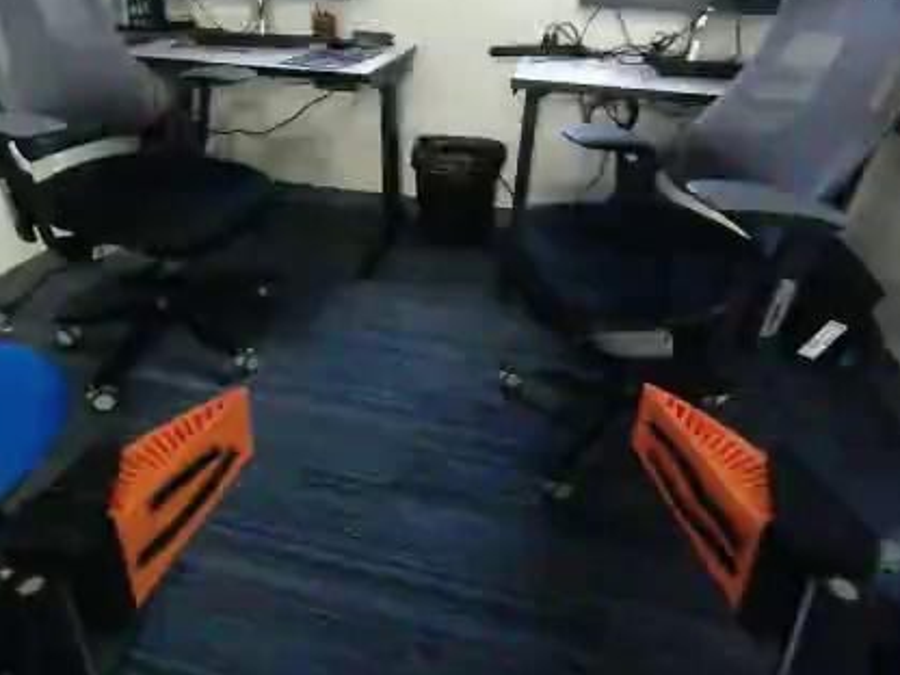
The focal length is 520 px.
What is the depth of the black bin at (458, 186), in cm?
212.8
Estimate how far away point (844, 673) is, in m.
0.086
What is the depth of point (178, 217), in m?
1.231
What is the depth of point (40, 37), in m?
1.199
